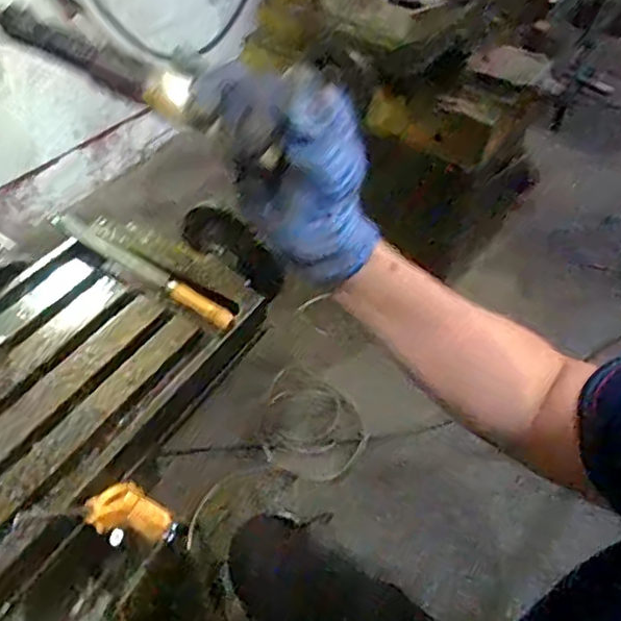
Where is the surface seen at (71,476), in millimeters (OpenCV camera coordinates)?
(-205, 142, 523)

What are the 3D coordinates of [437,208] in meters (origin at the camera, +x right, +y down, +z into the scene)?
(0.100, -0.080, 0.490)

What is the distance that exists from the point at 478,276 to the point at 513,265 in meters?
0.030

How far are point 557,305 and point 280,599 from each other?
40.1 centimetres

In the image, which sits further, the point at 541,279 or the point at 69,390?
the point at 69,390

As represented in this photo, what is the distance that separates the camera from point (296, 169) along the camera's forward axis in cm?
31.9

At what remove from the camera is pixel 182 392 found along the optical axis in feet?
1.926

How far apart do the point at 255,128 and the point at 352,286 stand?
118 millimetres

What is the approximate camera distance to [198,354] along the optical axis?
0.618 meters

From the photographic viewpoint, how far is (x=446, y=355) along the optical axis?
414mm

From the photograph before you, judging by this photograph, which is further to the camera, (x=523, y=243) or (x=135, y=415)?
(x=135, y=415)

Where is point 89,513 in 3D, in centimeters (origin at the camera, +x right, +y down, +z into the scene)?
(-18.3, 16.7, 50.3)

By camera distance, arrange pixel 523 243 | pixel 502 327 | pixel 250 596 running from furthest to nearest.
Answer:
pixel 250 596
pixel 523 243
pixel 502 327

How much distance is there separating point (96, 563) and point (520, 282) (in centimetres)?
48.2

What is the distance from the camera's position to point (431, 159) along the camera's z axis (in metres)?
0.447

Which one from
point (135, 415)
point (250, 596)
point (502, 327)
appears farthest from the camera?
point (250, 596)

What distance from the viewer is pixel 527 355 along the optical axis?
1.407 ft

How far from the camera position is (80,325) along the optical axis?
0.625m

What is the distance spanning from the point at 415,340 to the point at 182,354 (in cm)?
28.7

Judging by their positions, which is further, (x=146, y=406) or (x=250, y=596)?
(x=250, y=596)

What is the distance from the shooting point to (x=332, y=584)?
2.079 feet

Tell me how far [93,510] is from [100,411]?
3.69 inches

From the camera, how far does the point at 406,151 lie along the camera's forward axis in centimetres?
45.3
